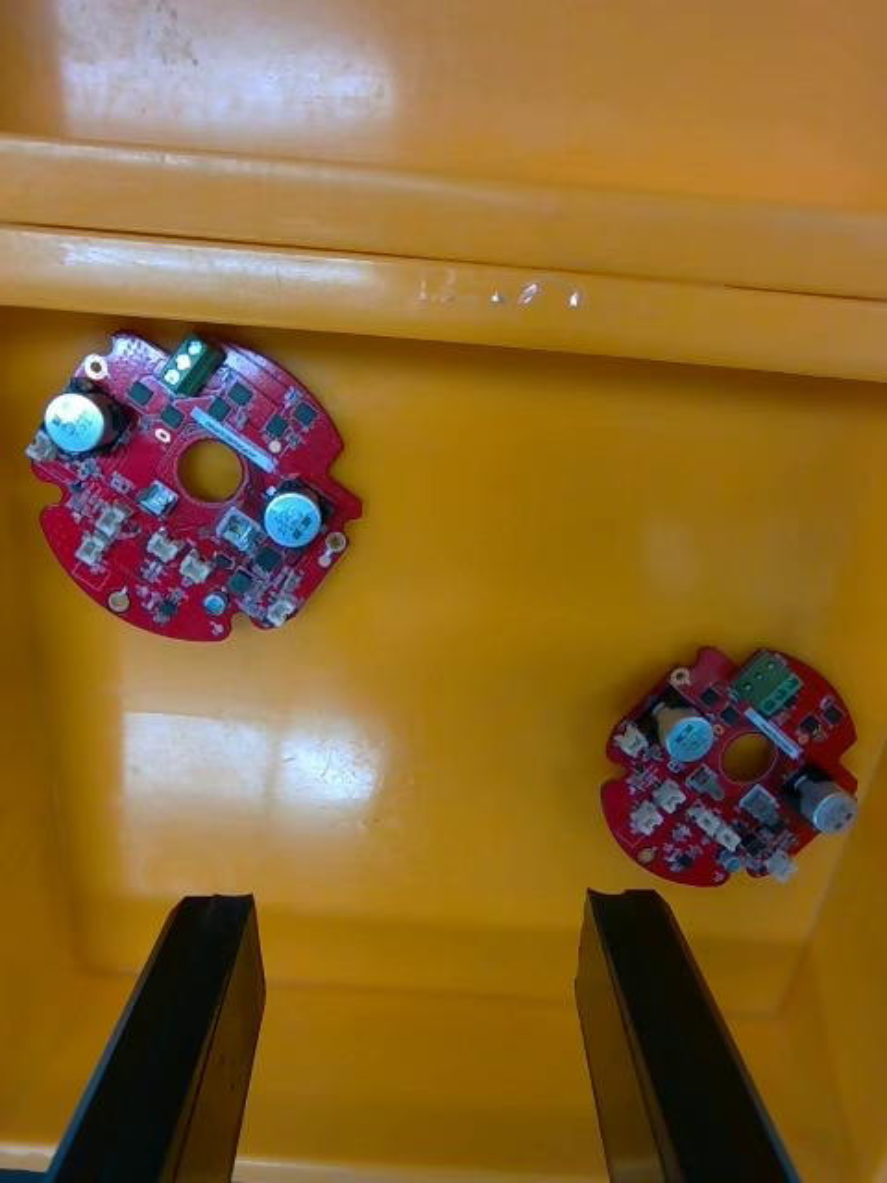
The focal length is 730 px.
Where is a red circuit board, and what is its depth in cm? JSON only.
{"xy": [812, 721], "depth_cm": 24.8}
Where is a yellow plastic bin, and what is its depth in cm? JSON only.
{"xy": [531, 298], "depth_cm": 14.2}
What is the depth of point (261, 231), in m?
0.139
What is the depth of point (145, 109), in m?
0.186
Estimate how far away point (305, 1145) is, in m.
0.255
